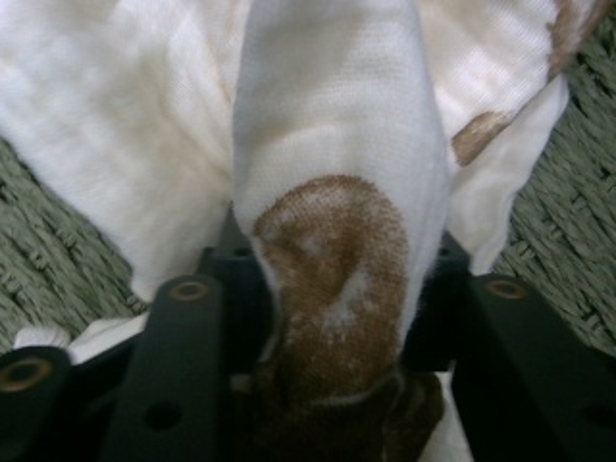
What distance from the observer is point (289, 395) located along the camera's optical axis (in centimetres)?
7.3

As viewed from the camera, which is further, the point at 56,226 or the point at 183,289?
the point at 56,226

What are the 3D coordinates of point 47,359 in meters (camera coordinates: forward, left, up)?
(0.059, 0.038, -0.019)

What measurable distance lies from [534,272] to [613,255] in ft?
0.069

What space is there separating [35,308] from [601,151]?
6.16 inches

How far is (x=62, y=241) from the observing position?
110 mm

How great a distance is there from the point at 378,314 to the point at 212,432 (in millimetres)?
33

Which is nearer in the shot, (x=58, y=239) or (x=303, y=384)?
(x=303, y=384)

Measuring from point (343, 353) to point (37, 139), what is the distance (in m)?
0.081

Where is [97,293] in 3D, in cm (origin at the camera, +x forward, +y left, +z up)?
(11.2, 5.8, -1.7)

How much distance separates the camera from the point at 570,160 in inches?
4.33

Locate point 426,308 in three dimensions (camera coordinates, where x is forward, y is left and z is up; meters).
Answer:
(0.079, -0.022, -0.015)

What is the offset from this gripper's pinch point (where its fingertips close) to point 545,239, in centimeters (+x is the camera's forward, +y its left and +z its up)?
(0.0, -5.7, 0.0)

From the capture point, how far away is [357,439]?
0.075 metres

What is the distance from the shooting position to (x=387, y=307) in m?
0.070

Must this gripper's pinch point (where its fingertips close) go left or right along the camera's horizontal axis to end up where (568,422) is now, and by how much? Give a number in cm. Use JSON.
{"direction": "right", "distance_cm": 2.5}

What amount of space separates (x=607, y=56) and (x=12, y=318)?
17.2cm

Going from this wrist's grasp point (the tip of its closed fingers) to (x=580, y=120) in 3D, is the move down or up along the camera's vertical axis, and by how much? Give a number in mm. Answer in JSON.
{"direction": "up", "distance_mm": 30}

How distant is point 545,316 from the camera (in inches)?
2.61

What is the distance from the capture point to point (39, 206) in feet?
0.359

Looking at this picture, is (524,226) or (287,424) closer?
(287,424)

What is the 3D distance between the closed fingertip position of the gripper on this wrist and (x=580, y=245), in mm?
66

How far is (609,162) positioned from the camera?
4.33 inches

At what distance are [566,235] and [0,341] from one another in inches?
6.15

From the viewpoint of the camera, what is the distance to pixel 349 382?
0.234 ft
